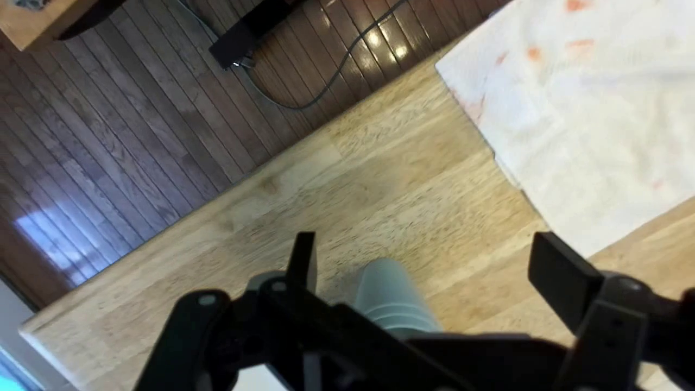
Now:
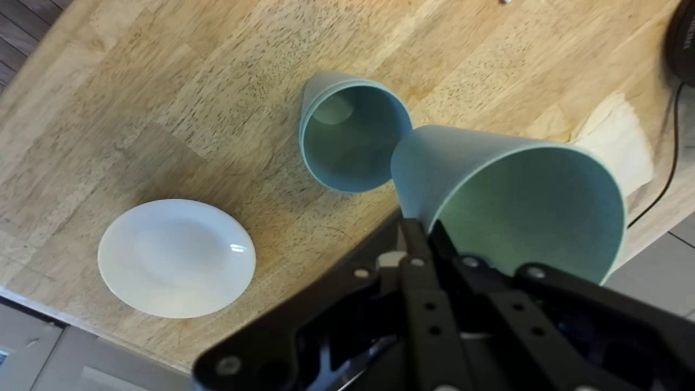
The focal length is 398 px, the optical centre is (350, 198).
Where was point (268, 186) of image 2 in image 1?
hidden
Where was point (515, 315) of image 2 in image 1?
on the gripper
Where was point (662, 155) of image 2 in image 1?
out of view
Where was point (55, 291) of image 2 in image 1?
out of view
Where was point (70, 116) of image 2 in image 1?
[188, 269]
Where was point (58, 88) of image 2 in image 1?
[188, 249]
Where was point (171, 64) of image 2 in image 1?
[278, 250]
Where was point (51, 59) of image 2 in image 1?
[192, 229]
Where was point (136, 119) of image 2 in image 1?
[236, 283]
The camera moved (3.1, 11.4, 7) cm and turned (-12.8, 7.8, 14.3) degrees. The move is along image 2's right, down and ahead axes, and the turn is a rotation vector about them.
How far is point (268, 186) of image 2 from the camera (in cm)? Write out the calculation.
In image 1: hidden, so can't triangulate
Depth by eye ≈ 46.6 cm
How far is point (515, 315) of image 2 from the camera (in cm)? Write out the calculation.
In image 1: it moves with the camera, so can't triangulate
Depth by eye ≈ 9.4 cm
